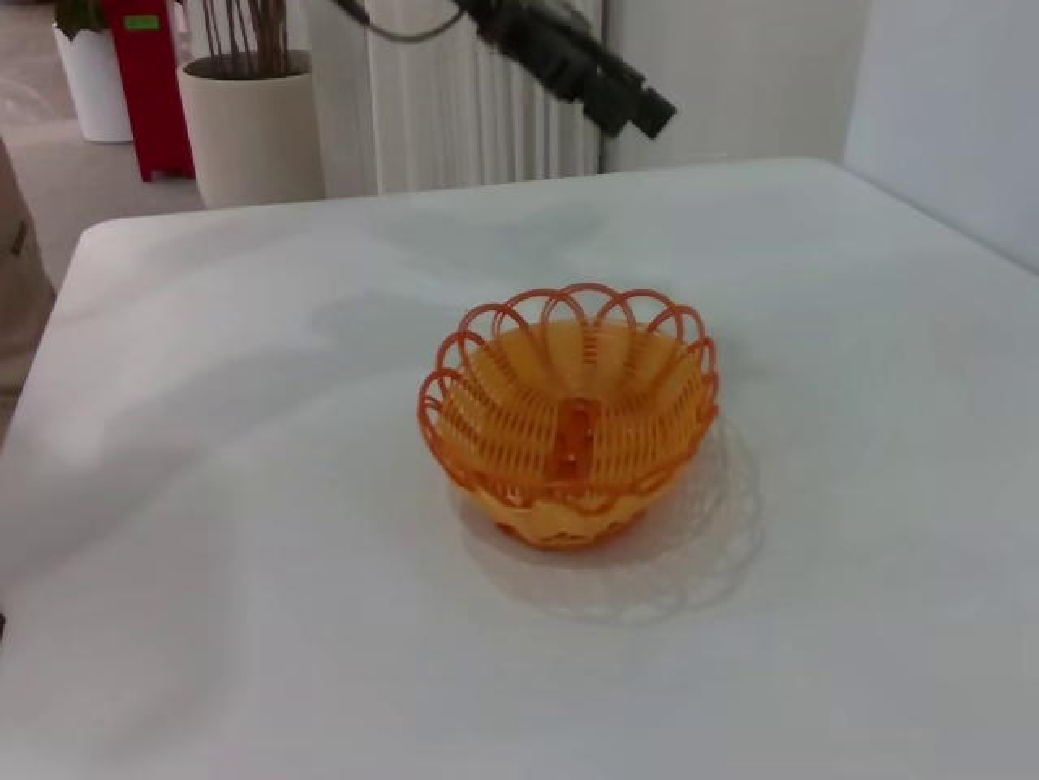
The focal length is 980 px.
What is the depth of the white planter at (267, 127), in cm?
191.3
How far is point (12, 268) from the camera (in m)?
1.012
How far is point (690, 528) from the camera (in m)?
0.390
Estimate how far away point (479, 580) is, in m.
0.366
